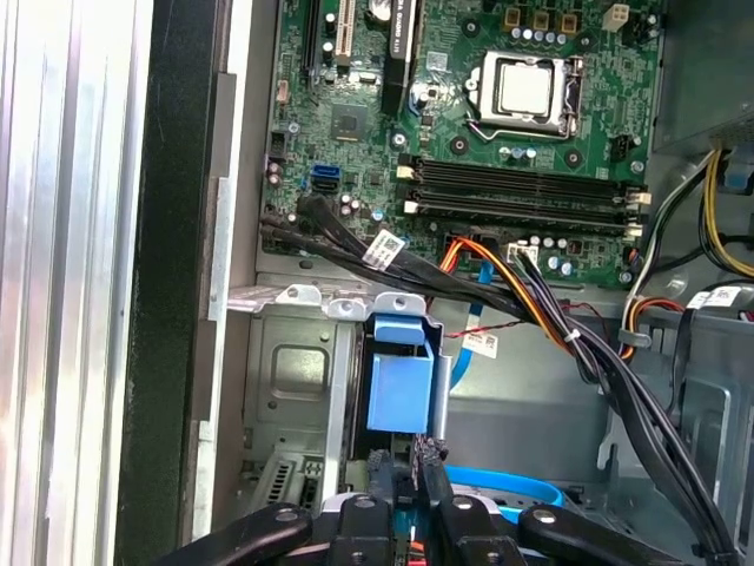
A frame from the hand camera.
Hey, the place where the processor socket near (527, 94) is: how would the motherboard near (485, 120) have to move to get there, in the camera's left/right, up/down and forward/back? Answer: right 2.6 cm, up 1.6 cm, back 0.2 cm
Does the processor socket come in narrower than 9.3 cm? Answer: yes
